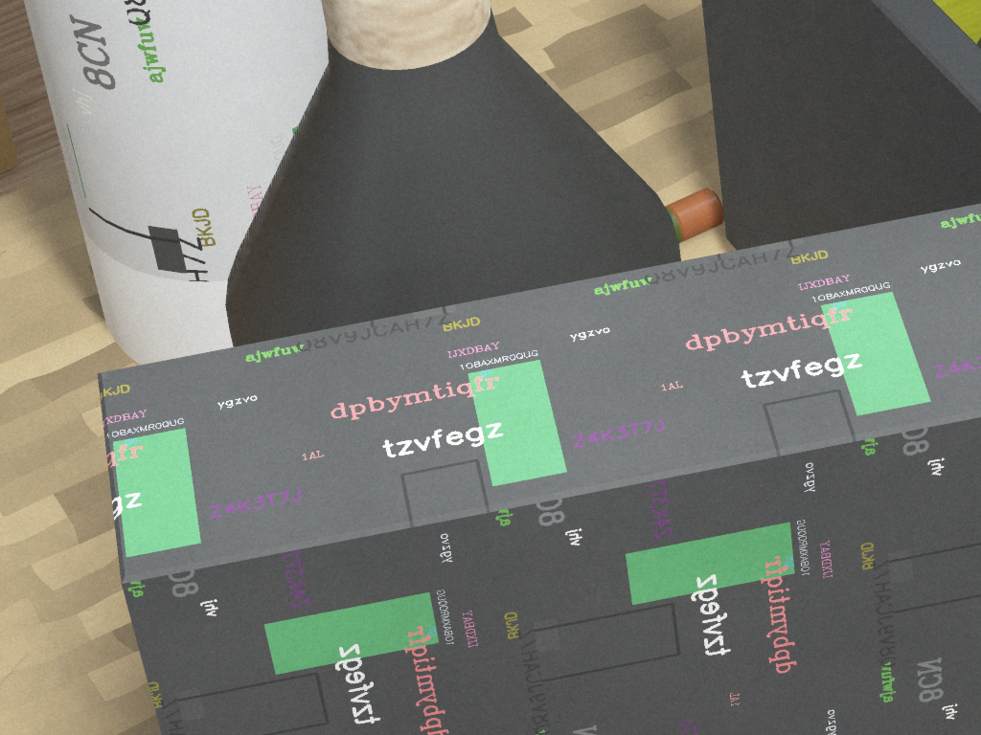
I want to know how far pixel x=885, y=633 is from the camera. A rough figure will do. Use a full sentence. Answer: The distance from the camera to pixel x=885, y=633 is 65 centimetres.
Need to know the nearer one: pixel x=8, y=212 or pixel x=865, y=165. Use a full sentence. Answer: Between pixel x=8, y=212 and pixel x=865, y=165, the one more in the foreground is pixel x=865, y=165.
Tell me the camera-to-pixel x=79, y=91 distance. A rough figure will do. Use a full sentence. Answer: The z-distance from the camera to pixel x=79, y=91 is 101 centimetres.
